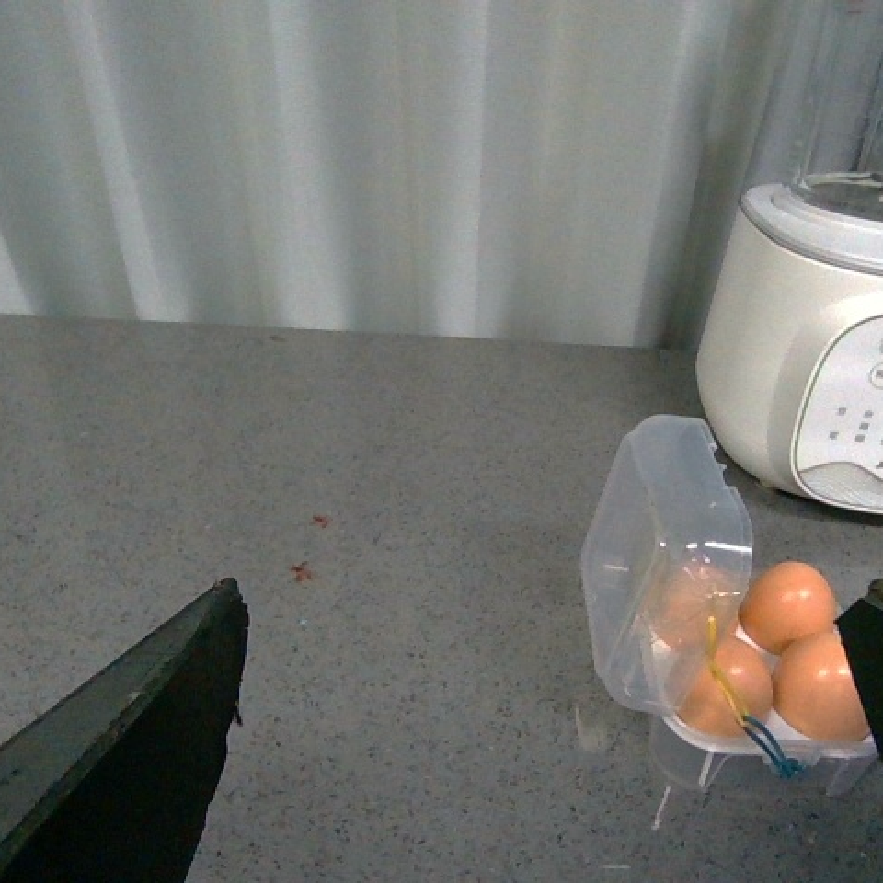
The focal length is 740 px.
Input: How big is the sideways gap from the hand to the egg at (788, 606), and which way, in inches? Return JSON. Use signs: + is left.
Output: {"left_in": -5.2}
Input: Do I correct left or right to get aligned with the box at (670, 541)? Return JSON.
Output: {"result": "right"}
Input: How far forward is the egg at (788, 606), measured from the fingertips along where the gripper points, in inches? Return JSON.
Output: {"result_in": 6.9}
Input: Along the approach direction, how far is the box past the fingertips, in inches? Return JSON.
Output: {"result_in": 5.1}
